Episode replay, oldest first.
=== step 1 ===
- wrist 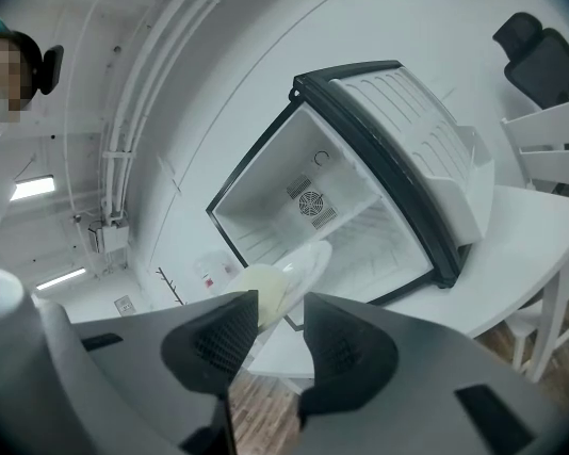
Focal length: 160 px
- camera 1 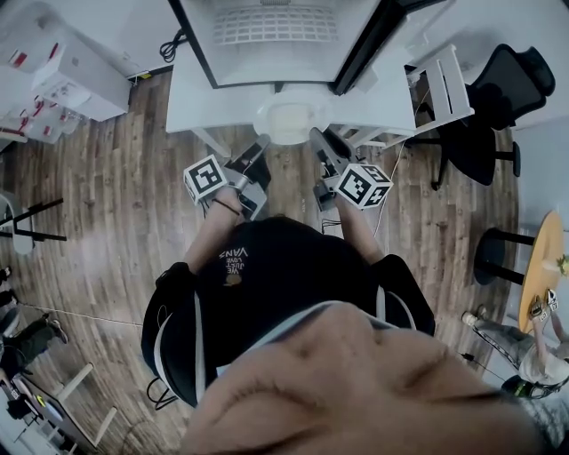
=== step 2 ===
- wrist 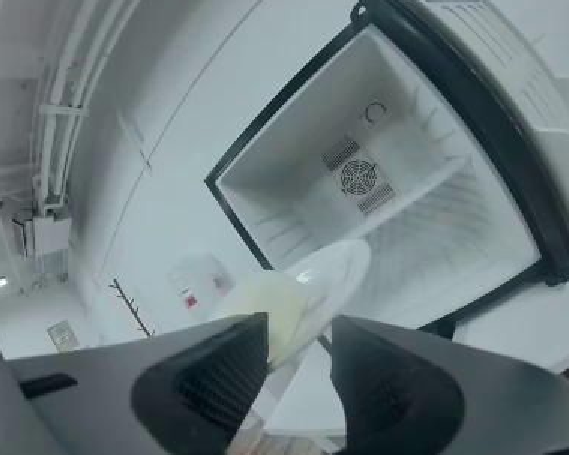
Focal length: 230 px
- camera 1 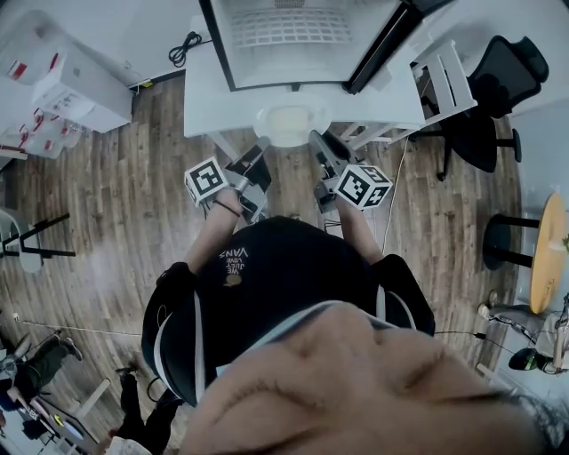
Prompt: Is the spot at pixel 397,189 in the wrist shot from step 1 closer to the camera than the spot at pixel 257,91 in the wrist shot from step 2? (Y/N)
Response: Y

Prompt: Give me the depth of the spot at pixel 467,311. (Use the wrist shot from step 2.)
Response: 28.1 cm

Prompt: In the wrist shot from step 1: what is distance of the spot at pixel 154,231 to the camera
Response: 206.7 cm

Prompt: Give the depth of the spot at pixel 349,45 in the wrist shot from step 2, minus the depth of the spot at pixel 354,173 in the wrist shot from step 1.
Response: -19.2 cm

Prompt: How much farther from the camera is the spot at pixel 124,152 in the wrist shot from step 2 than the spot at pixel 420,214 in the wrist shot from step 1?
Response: 143.6 cm

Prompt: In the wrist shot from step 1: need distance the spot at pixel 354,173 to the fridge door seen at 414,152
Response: 22.9 cm

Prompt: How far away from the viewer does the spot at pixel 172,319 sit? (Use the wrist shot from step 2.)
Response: 193.3 cm

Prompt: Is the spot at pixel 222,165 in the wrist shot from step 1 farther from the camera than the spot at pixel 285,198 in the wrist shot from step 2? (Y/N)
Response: Y

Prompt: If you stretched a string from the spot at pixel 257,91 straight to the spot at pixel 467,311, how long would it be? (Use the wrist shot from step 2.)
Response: 120.6 cm

